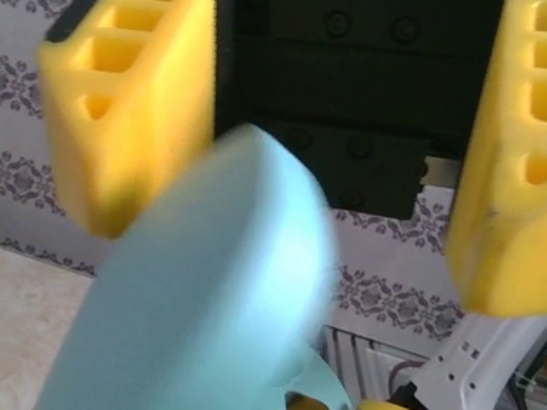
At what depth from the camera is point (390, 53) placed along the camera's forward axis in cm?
14.1

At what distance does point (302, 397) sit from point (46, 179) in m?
0.78

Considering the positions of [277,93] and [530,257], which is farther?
[277,93]

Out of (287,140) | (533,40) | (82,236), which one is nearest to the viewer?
(533,40)

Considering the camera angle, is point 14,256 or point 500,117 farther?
point 14,256

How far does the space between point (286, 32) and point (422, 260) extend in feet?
2.36

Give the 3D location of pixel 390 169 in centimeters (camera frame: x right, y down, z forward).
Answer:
(3.1, -0.9, 15.2)

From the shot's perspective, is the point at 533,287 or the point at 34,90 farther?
the point at 34,90

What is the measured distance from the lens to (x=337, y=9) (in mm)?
137

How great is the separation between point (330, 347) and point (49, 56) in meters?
0.76

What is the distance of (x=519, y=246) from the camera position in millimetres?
74

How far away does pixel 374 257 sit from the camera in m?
0.82

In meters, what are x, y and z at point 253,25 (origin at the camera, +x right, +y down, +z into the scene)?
(-0.006, -0.048, 0.152)

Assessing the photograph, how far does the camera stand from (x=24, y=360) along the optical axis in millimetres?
576

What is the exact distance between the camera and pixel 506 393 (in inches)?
33.58

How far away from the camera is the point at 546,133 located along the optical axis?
0.08m

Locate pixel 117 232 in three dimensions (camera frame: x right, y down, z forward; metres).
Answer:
(-0.026, 0.004, 0.090)

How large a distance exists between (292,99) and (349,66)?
0.057ft

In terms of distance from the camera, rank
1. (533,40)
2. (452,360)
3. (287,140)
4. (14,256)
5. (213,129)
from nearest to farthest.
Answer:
(533,40)
(213,129)
(287,140)
(452,360)
(14,256)

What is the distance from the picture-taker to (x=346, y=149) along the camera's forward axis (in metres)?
0.15

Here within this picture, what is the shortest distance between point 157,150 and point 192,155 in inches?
0.85

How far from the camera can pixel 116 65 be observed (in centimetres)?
10.4
